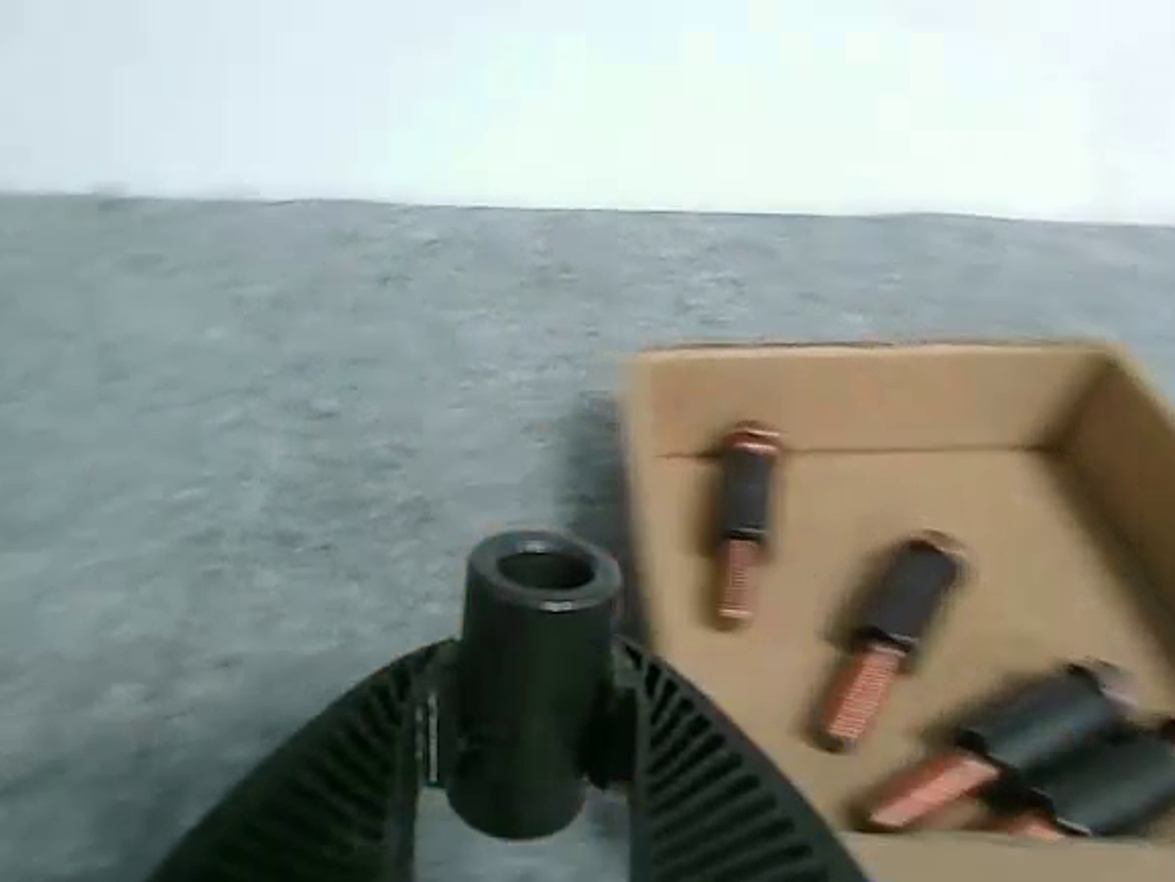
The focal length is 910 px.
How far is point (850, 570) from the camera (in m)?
0.262
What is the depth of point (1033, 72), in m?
0.388
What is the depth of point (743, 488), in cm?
26.6
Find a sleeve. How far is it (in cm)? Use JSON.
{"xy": [537, 659], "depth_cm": 11.0}
